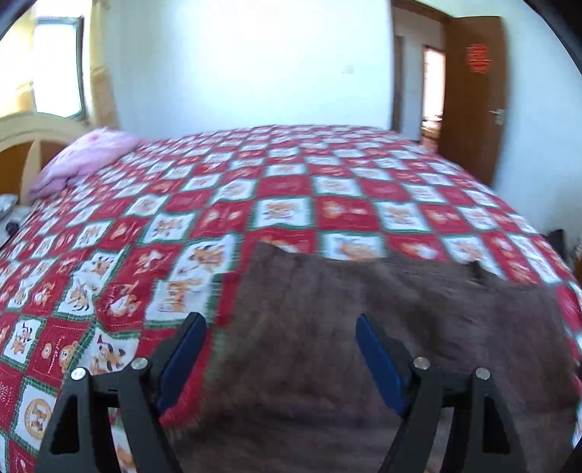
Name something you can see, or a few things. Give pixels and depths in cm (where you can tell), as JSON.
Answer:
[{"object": "brown knitted sweater", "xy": [318, 324], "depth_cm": 18.2}, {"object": "brown door", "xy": [474, 94]}, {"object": "pink pillow", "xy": [82, 160]}]

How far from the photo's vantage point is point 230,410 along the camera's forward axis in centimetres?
12.4

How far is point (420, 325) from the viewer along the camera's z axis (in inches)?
6.86

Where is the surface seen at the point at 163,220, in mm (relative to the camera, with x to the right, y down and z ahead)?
(-224, -32, 372)

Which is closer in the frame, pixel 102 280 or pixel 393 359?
pixel 393 359

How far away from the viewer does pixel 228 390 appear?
0.447ft

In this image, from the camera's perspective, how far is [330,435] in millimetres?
111

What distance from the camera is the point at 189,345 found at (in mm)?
80

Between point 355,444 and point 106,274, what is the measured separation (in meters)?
0.35

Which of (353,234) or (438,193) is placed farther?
(438,193)

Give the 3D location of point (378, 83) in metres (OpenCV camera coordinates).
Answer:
(0.837, -1.466, 1.783)

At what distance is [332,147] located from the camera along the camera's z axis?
722 mm

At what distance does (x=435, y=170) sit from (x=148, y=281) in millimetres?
723

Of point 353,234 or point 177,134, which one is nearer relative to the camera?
point 353,234

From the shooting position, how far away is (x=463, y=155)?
1.89m

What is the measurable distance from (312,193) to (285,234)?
12.8 cm

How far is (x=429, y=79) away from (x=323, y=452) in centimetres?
474.5

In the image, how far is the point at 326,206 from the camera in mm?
367
